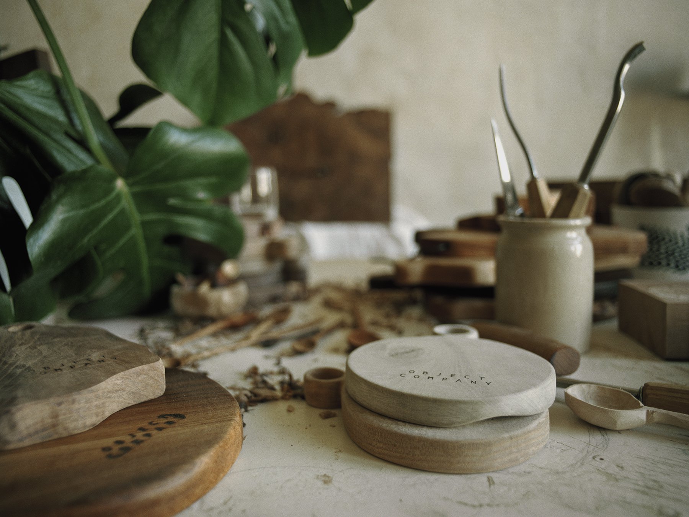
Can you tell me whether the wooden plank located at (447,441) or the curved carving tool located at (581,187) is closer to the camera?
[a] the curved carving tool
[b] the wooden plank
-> b
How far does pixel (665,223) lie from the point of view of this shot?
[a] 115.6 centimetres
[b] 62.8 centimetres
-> b
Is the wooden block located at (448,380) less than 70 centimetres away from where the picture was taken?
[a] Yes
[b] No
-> a
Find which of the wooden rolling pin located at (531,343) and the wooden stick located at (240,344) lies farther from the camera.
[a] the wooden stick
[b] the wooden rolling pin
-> a
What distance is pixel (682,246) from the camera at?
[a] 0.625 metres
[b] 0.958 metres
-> a
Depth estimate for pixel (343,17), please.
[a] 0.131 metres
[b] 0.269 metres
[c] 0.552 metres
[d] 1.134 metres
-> c
